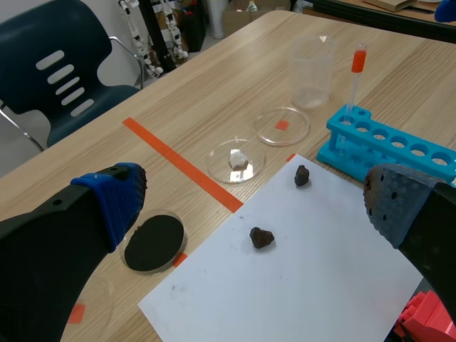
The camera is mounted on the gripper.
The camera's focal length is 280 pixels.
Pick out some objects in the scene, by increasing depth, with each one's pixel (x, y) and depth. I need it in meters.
- red plastic part: [425, 318], 0.259 m
- test tube: [360, 55], 0.298 m
- red plastic part: [360, 56], 0.299 m
- petri dish: [91, 314], 0.322 m
- white paper sheet: [303, 259], 0.323 m
- red plastic part: [76, 315], 0.324 m
- dark brown rock: [260, 238], 0.330 m
- petri dish: [157, 239], 0.368 m
- dark brown rock: [301, 178], 0.379 m
- blue test tube rack: [358, 142], 0.392 m
- petri dish: [218, 162], 0.443 m
- petri dish: [280, 126], 0.472 m
- red plastic part: [282, 125], 0.474 m
- clear plastic beaker: [311, 58], 0.482 m
- dark blue chair: [52, 53], 0.981 m

